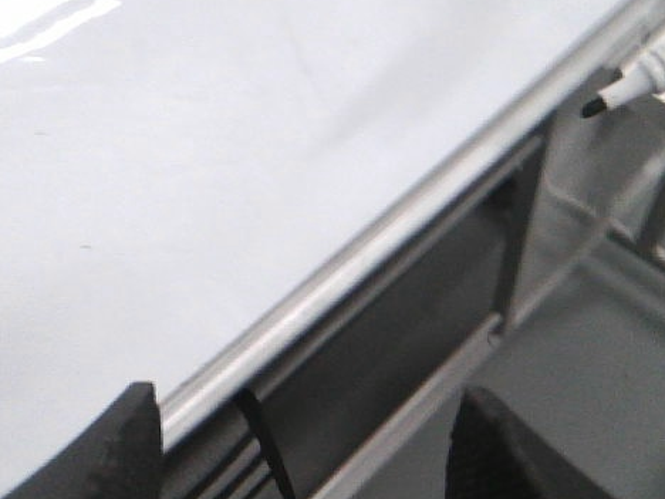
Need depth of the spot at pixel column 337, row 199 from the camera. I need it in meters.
Approximately 0.321 meters.
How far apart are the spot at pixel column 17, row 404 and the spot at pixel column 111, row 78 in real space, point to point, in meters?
Approximately 0.130 meters.
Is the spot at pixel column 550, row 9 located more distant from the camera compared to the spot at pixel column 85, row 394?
Yes.
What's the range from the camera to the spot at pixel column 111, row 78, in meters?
Approximately 0.269 meters.
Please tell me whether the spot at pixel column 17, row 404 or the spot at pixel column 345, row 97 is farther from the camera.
The spot at pixel column 345, row 97.
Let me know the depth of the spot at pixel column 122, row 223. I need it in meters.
Approximately 0.278 meters.
